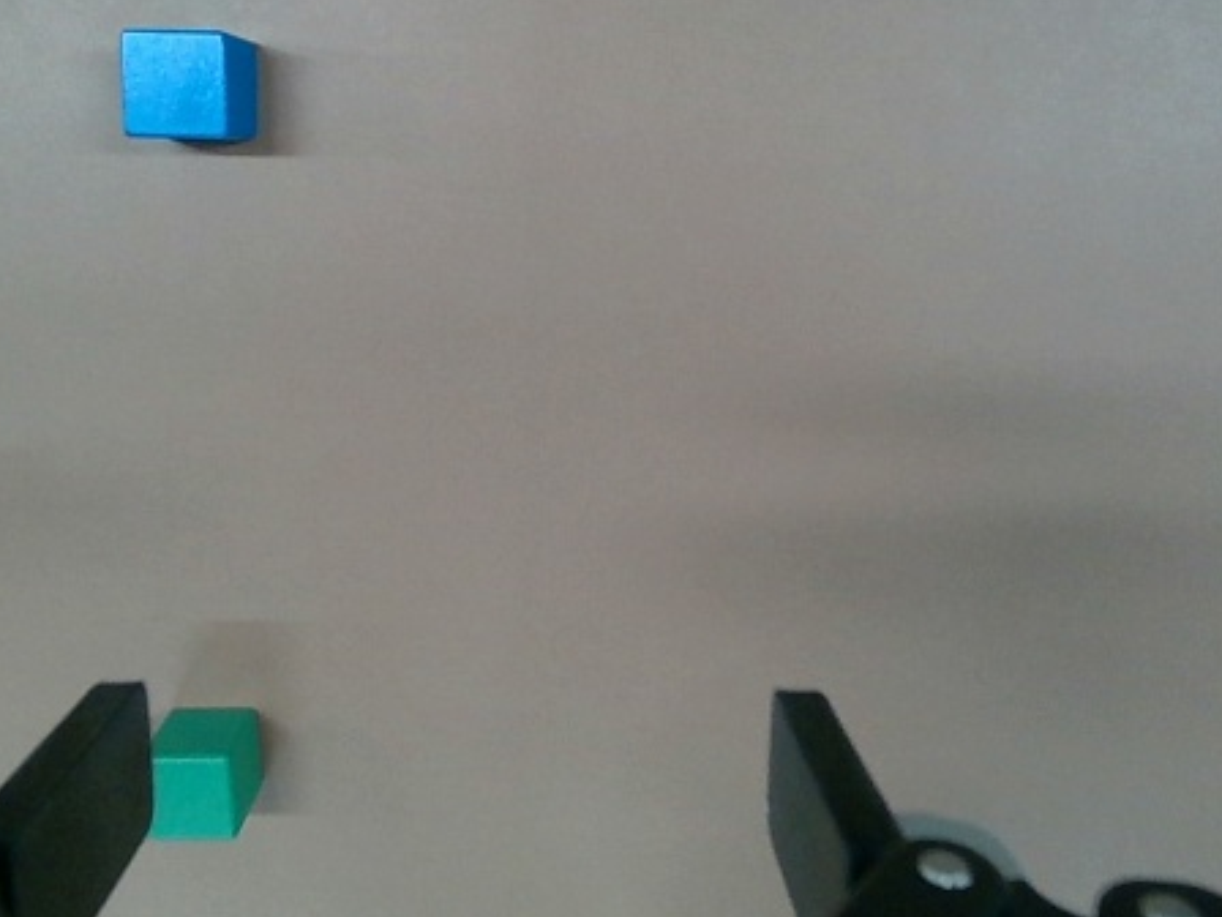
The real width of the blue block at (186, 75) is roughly 6.2cm.
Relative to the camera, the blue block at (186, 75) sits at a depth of 47.9cm.
